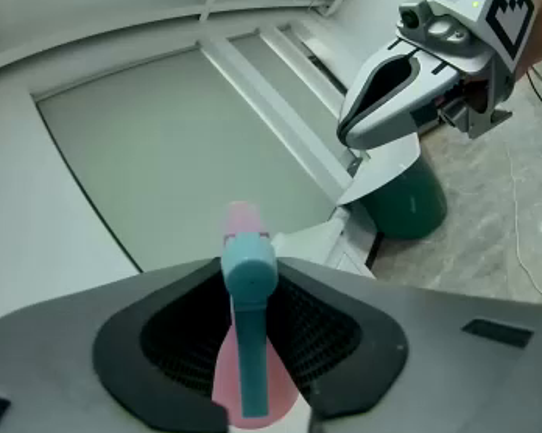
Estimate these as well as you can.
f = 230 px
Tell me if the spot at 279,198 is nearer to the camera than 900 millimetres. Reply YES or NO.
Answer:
NO
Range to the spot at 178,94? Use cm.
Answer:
About 160.4 centimetres.
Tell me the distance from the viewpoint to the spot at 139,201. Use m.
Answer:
1.319 metres from the camera.
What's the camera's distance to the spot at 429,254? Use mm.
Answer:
1625 millimetres.
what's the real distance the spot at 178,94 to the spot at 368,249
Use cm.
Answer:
It comes to 204.7 centimetres.
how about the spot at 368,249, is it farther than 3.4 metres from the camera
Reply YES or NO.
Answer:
NO
